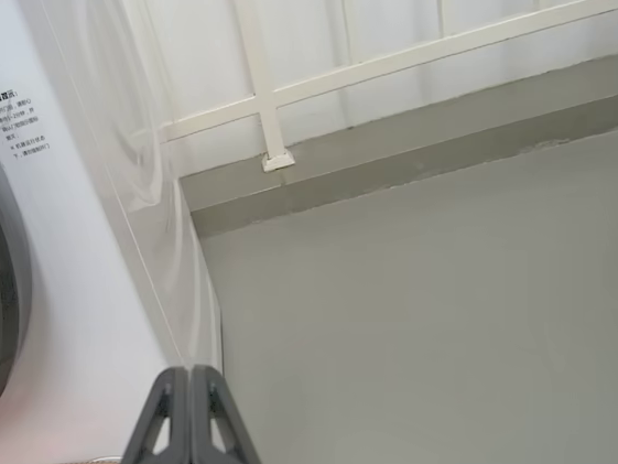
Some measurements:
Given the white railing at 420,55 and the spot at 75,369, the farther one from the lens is the white railing at 420,55.
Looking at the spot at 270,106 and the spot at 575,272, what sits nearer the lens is the spot at 575,272.
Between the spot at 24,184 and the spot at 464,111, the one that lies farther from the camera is the spot at 464,111.
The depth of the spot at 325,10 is 50.3 inches.
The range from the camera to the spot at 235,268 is 42.8 inches.
